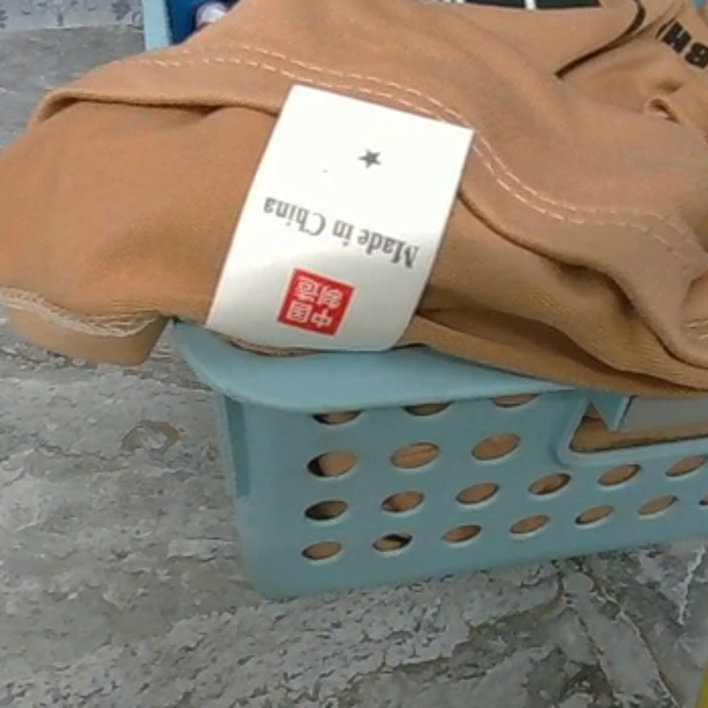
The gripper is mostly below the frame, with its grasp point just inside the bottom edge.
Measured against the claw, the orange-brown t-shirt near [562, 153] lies right.
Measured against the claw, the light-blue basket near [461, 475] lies right.
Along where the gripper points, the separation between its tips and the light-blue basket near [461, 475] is 5 centimetres.
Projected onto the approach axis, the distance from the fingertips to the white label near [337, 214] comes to 3 centimetres.
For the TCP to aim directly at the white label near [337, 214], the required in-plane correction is 0 centimetres to the right and 5 centimetres up.
